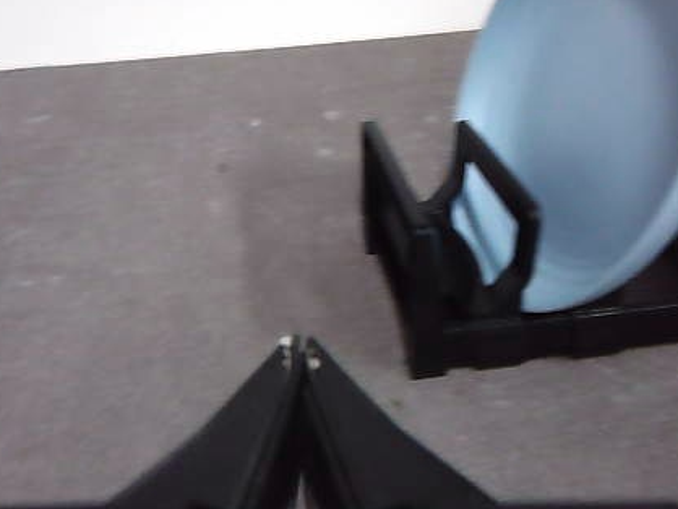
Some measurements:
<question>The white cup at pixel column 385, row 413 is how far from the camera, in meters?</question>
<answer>white cup not visible</answer>
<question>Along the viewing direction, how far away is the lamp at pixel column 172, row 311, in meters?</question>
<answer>no lamp in view</answer>
